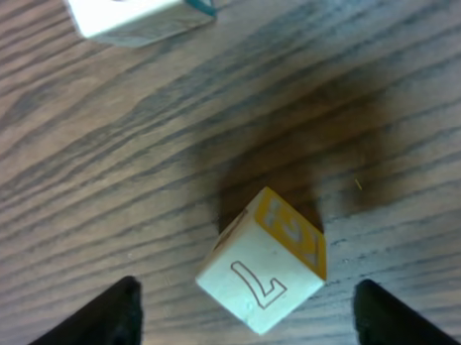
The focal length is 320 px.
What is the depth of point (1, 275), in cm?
16.0
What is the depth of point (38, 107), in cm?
12.7
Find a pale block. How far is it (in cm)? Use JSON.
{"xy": [262, 274], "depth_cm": 9.6}
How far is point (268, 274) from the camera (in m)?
0.096
